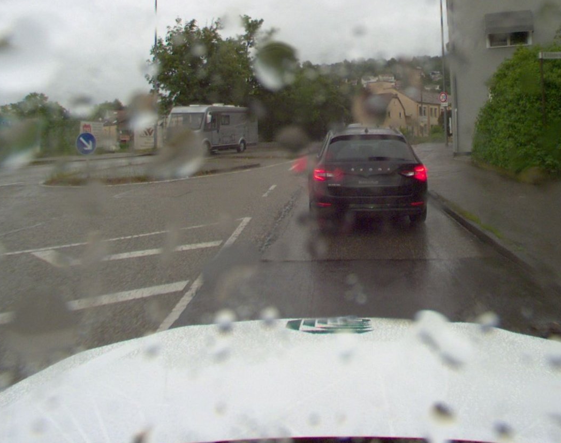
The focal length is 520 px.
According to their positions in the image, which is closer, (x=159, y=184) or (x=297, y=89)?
(x=159, y=184)

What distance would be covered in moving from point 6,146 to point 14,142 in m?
0.56

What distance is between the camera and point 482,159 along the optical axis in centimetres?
1420

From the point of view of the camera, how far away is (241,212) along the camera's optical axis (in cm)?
912

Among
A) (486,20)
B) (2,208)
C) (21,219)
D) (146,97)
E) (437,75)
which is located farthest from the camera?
(146,97)

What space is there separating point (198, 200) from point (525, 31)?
15.0m

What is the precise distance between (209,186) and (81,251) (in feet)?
20.3

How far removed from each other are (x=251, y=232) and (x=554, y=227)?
4.08m

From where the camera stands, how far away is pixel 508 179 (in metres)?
11.7

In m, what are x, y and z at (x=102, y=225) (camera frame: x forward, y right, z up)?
(8.14, -2.62, -0.01)

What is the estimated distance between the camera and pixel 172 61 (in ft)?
103

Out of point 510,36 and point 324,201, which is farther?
point 510,36

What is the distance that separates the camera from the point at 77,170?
15.6 meters

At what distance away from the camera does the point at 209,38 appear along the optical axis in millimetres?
31467

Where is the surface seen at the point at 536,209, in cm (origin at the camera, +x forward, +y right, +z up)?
(795, 402, 18)

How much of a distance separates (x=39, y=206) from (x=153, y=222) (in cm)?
322

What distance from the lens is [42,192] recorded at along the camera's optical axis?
40.2 ft

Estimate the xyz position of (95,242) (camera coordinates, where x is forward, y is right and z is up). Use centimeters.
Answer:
(722, -241, -21)

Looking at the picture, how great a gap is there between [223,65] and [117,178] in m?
20.3

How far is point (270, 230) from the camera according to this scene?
25.3 ft

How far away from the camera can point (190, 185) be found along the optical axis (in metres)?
13.0

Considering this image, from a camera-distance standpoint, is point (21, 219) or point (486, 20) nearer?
point (21, 219)

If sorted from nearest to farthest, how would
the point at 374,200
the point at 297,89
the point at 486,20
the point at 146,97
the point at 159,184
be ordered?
the point at 374,200 < the point at 159,184 < the point at 486,20 < the point at 146,97 < the point at 297,89
